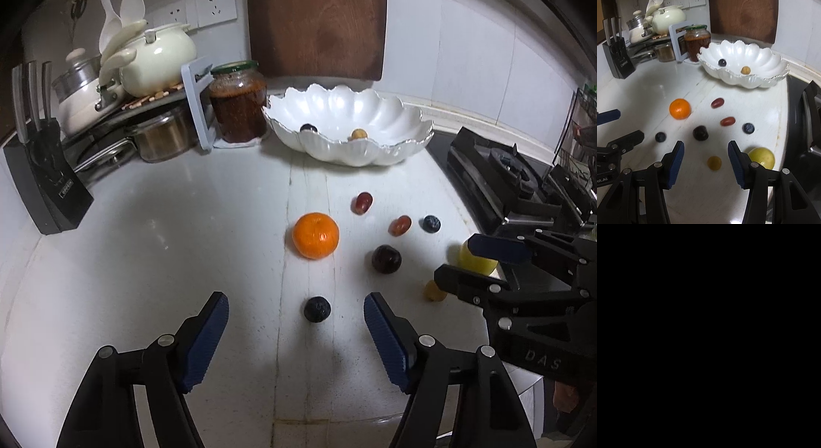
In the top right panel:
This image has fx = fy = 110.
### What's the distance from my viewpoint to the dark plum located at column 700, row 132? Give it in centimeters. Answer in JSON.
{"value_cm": 18.9}

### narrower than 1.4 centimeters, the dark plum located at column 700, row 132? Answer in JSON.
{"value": false}

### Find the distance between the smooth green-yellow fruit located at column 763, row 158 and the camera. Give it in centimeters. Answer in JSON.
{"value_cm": 12.7}

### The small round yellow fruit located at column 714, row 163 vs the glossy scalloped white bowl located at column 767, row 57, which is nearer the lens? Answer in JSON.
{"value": "small round yellow fruit"}

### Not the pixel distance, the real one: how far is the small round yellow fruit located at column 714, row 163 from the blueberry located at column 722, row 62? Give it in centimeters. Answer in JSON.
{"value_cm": 30.3}

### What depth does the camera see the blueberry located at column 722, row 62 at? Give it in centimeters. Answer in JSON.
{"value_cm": 33.8}

